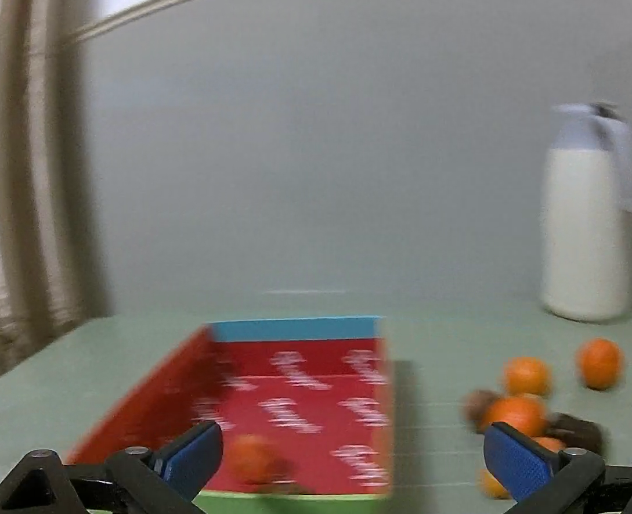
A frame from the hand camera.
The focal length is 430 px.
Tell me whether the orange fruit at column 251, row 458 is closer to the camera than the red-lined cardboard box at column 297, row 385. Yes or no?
Yes.
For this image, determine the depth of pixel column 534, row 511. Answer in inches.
Maybe 2.4 inches.
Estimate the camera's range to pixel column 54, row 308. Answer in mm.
It's roughly 676 millimeters from the lens.
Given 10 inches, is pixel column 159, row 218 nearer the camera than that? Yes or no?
No.
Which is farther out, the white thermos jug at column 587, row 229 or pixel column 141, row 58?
Pixel column 141, row 58, I'd say.
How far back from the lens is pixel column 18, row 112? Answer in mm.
Approximately 618 millimeters.
